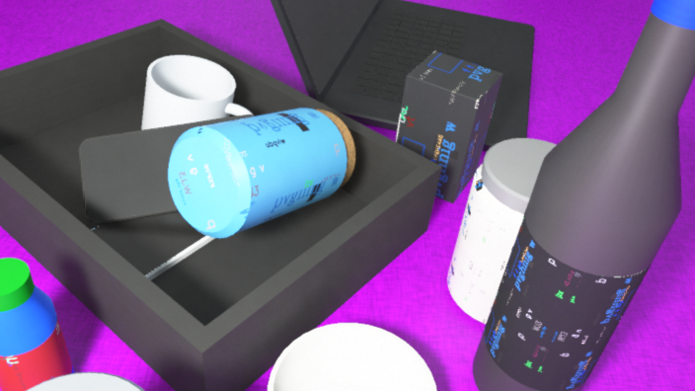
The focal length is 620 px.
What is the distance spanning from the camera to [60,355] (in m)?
0.40

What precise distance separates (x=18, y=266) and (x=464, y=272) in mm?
307

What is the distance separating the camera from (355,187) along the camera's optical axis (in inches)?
23.44

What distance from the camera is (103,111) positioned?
677 mm

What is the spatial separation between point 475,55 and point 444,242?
0.37 m

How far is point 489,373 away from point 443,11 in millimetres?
657

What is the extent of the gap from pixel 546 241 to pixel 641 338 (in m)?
0.22

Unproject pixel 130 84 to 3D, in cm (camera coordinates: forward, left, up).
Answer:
(69.5, 24.2, 12.4)

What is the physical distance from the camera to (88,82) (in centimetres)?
65.2

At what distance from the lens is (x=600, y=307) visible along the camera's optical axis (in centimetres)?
35.6

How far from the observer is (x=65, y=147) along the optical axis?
623 millimetres

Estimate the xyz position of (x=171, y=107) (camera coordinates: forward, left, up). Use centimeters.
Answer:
(54.8, 15.5, 7.8)

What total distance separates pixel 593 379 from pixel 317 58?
1.449ft

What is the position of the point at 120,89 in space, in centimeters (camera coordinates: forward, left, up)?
(68.8, 25.0, 11.7)

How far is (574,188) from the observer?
324mm

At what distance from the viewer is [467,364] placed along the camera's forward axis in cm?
46.9

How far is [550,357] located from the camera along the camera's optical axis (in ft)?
1.27
